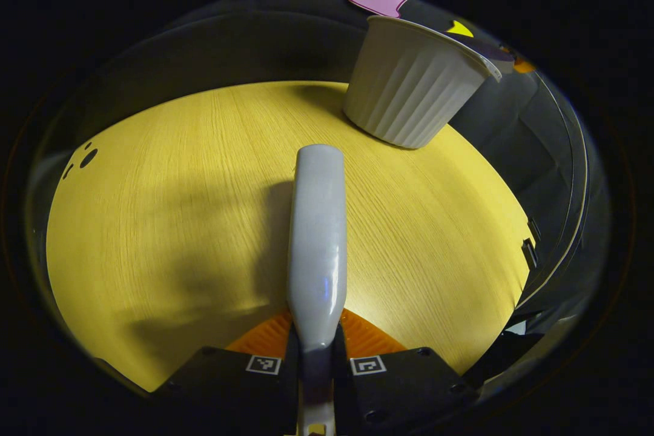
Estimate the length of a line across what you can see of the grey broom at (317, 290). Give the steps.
Actual size ≈ 3.2 cm
Endpoints: (288, 290), (346, 290)
Size in pixels = 346 − 288 = 58 px
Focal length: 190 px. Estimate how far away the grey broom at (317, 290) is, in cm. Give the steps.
Distance = focal length × actual size ÷ size in pixels = 190 × 3.2 ÷ 58 = 10.5 cm
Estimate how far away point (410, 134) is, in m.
0.21
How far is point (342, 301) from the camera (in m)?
0.10
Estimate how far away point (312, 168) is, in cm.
13.2
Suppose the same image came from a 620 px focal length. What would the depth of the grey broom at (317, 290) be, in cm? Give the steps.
Distance = focal length × actual size ÷ size in pixels = 620 × 3.2 ÷ 58 = 34.2 cm
